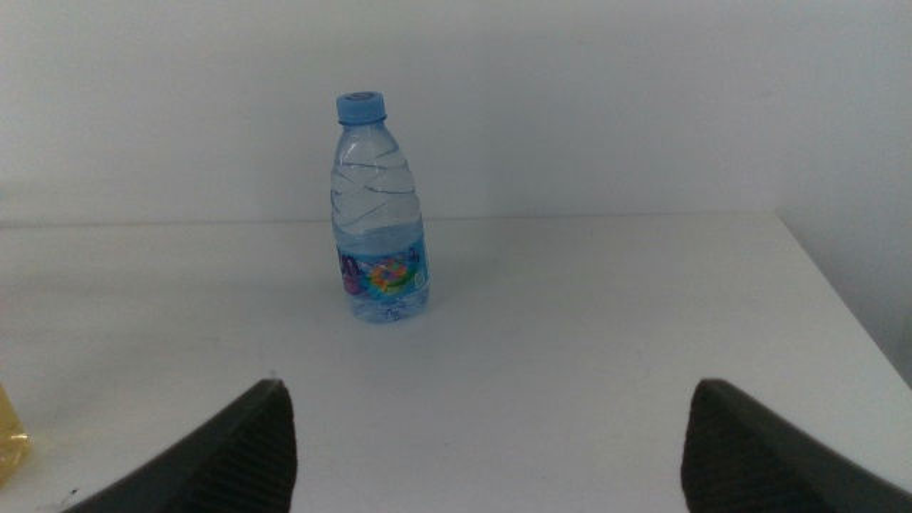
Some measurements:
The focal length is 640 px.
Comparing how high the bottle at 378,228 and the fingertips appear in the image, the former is higher.
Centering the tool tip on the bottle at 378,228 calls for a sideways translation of 0.061 m left.
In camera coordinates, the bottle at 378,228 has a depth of 0.451 m.
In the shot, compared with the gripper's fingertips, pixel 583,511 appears lower.
